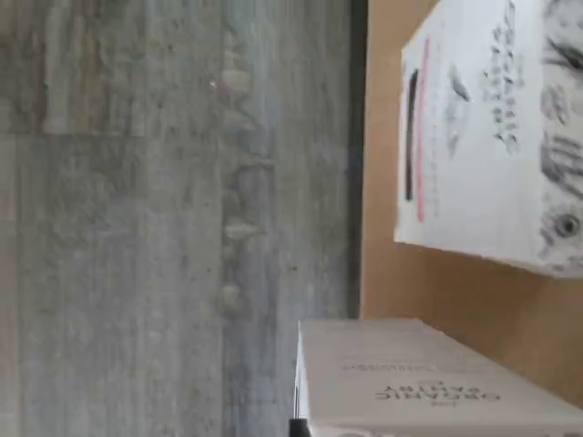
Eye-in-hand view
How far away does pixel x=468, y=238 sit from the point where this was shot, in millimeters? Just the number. 221
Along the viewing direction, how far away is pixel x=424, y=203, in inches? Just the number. 10.9
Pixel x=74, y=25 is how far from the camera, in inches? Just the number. 15.5
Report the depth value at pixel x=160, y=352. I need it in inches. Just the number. 15.9
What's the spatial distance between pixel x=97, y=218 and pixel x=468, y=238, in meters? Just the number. 0.278
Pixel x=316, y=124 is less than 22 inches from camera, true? Yes
